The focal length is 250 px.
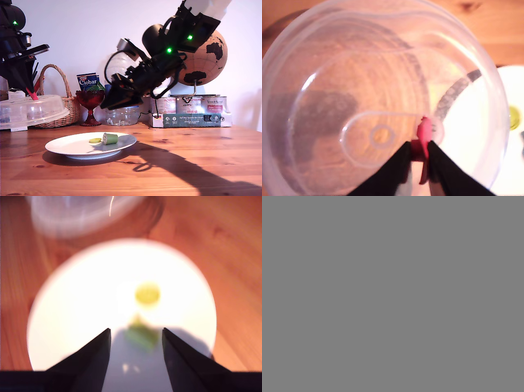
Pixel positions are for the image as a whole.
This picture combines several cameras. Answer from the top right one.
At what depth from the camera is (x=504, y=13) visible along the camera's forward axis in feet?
0.978

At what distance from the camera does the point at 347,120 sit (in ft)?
0.840

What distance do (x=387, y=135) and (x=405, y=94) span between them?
48mm

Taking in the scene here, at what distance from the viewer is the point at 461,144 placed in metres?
0.273

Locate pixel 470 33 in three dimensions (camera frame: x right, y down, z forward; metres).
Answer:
(0.091, -0.076, 0.282)

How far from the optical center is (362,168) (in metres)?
0.260

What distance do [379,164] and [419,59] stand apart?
122 mm

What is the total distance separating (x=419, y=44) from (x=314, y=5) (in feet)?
0.369

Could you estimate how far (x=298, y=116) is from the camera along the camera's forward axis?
0.242 metres

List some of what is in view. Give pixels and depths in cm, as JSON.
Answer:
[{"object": "dome", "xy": [341, 97], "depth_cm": 25.3}]

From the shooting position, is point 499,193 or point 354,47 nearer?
point 354,47

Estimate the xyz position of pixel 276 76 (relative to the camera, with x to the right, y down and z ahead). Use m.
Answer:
(-0.104, -0.020, 0.234)

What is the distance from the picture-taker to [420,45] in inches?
10.72

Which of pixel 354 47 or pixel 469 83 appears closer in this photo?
pixel 354 47

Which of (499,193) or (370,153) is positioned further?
(499,193)

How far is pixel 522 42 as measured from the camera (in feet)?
0.999

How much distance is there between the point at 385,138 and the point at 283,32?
143 mm

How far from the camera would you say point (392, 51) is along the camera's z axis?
0.266m
